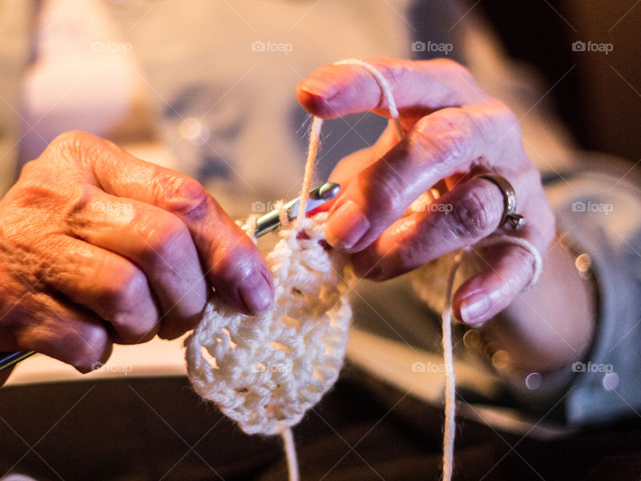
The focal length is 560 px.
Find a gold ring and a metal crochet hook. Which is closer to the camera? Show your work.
Gold ring: at (506, 200), depth ≈ 19.2 cm
Metal crochet hook: at (263, 227), depth ≈ 17.2 cm
Compare the depths: 17.2 < 19.2
Closer: metal crochet hook
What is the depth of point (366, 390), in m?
0.257
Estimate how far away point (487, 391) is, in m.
0.256
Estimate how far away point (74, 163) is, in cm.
17.0
